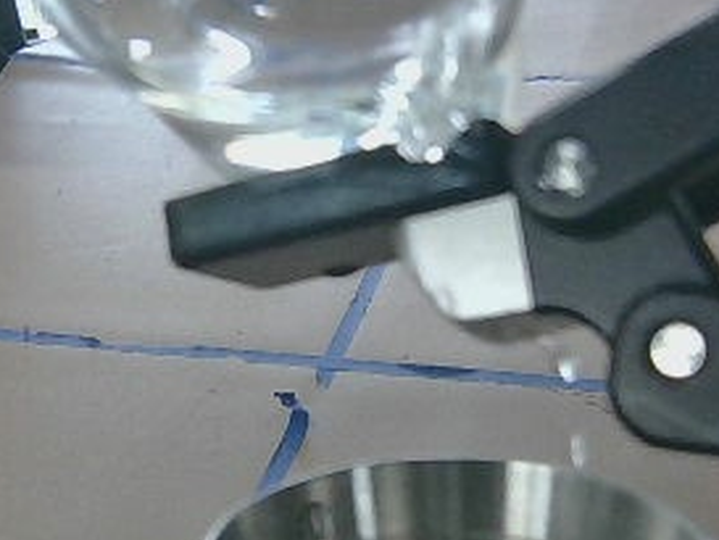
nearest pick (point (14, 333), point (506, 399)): Point (506, 399)
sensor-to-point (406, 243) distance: 0.18 m
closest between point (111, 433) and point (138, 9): Point (138, 9)
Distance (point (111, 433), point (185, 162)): 0.31 m
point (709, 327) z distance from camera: 0.15 m
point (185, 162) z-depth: 0.86 m
